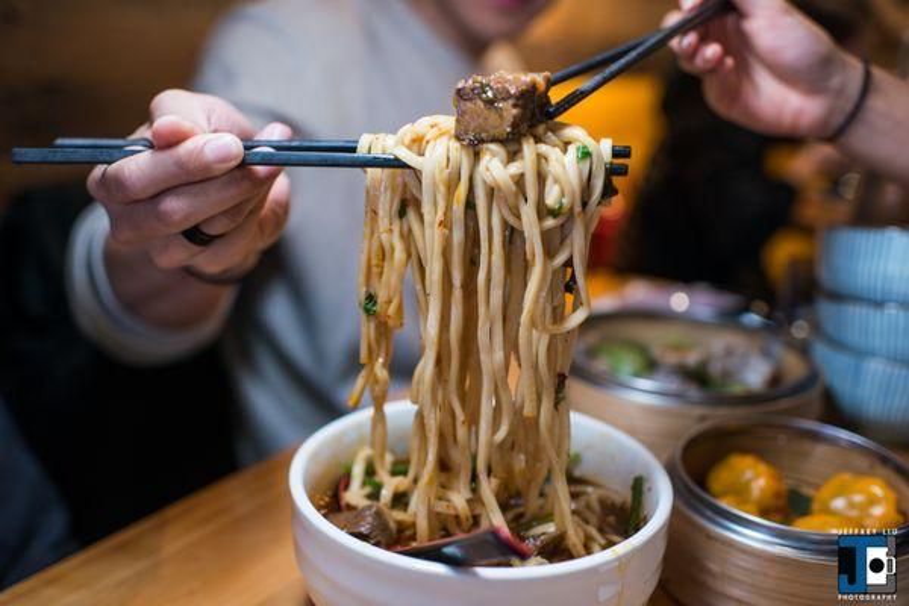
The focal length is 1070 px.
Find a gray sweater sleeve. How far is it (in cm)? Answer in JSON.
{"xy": [112, 312], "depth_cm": 62.8}
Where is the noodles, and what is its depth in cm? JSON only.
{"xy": [479, 323], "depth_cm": 43.8}
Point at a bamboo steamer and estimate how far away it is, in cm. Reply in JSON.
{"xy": [674, 406], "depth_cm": 57.0}
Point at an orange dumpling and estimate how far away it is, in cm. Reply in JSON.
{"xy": [859, 502], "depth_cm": 48.8}
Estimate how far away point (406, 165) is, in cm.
42.3
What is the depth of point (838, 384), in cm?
65.4
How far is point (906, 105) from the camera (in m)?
0.62
